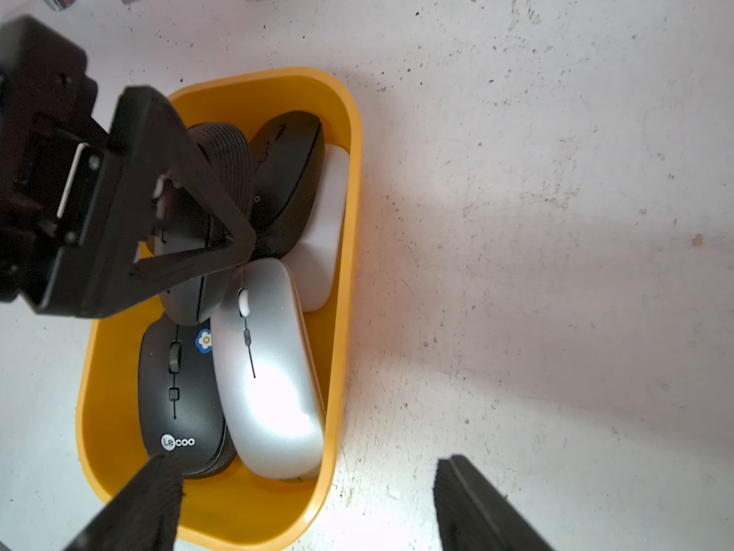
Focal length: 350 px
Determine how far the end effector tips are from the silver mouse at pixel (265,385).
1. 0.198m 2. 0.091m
2.
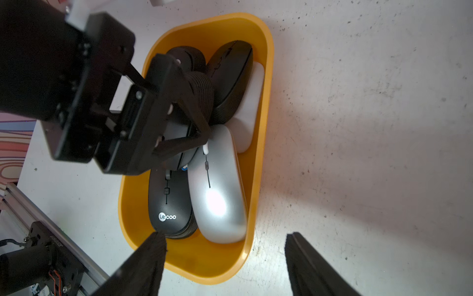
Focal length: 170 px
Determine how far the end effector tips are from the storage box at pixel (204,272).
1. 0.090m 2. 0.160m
1.
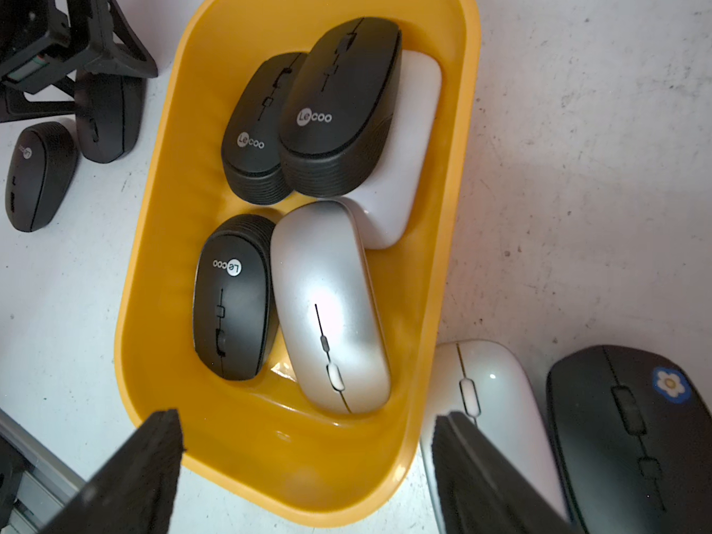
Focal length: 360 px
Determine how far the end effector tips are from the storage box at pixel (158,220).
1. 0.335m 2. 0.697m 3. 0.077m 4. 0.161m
4.
